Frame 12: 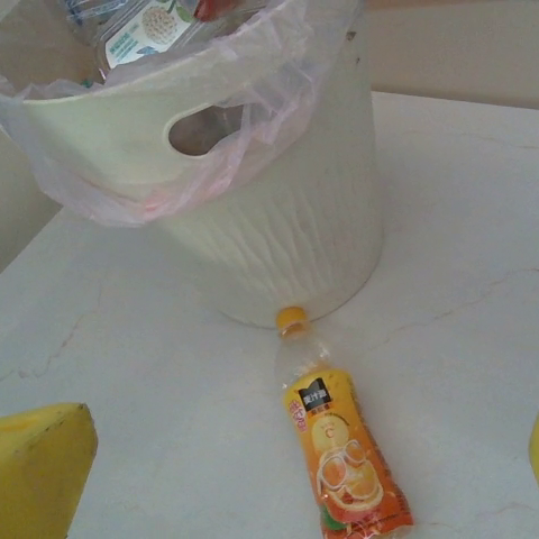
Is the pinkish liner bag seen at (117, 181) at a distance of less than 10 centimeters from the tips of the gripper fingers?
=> No
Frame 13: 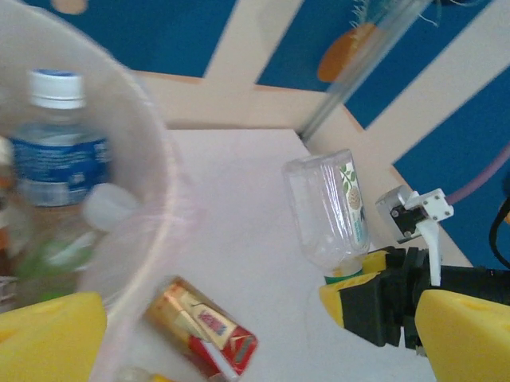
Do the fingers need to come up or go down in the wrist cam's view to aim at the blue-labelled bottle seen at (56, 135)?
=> up
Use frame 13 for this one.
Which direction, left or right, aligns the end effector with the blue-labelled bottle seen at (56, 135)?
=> left
